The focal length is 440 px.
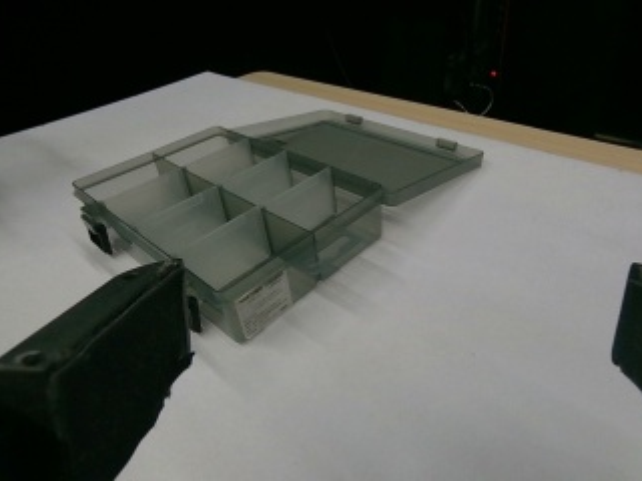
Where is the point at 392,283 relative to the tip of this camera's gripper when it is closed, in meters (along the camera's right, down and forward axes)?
(0.027, 0.020, 0.158)

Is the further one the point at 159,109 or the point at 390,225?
the point at 159,109

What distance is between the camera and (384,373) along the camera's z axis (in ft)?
0.711

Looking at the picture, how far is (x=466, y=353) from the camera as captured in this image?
218 millimetres

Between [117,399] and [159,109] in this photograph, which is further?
[159,109]

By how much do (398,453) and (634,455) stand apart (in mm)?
96

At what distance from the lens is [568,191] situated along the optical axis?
1.058 feet

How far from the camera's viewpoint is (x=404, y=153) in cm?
40.2

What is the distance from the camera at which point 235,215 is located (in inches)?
12.37

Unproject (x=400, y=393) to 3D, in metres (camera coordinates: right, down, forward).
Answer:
(0.038, 0.074, 0.206)

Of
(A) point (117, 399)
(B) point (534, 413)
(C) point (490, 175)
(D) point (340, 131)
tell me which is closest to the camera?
(A) point (117, 399)

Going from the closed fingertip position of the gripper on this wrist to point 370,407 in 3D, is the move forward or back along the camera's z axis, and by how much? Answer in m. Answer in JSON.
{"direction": "forward", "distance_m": 0.091}

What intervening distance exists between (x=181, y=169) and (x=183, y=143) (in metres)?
0.056

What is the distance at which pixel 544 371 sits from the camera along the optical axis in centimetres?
20.2

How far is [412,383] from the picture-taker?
209mm

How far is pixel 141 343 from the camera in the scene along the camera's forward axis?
0.232 ft

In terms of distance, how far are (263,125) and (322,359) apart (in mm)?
335

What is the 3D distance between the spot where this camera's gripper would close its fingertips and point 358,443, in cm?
11.3

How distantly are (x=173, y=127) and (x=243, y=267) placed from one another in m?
0.312

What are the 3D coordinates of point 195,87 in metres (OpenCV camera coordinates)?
(-0.181, -0.224, 0.651)

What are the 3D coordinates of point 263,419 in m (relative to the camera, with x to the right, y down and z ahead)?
(-0.026, 0.083, 0.205)

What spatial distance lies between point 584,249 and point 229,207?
0.239 meters

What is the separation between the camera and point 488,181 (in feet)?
1.148

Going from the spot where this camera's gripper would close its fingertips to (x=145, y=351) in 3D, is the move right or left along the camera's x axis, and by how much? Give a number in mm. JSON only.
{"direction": "left", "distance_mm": 46}

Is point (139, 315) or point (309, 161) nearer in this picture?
point (139, 315)

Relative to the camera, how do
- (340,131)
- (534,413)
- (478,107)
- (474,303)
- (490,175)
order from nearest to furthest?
(534,413) → (474,303) → (490,175) → (340,131) → (478,107)

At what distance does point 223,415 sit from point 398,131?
1.049 ft
